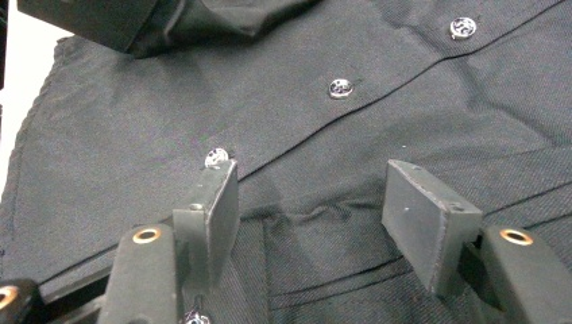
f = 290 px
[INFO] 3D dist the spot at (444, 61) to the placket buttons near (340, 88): 4.7 centimeters
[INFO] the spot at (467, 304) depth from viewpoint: 7.5 centimeters
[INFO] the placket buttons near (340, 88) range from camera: 13.4 centimeters
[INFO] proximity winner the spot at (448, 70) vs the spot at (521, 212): the spot at (521, 212)
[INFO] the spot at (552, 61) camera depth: 11.9 centimeters
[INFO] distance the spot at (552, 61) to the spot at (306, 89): 10.1 centimeters
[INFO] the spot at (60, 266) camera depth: 12.5 centimeters
